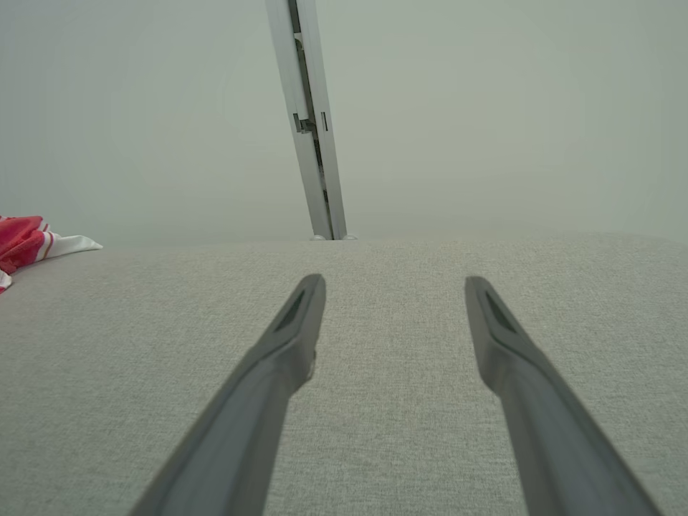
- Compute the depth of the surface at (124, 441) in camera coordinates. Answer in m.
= 0.245
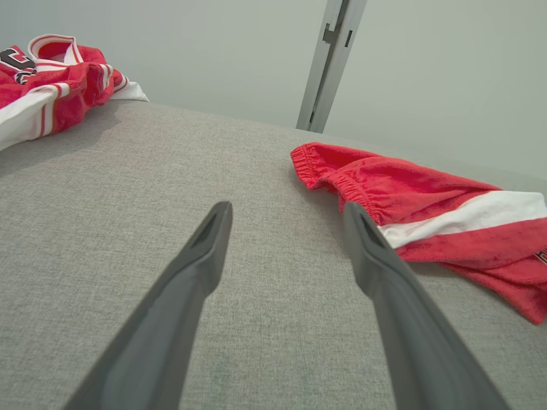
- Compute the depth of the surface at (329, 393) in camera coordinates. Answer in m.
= 0.158
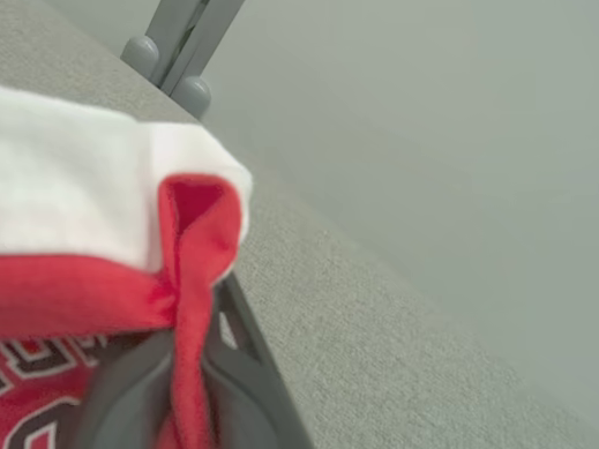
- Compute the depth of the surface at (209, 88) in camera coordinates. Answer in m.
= 0.622
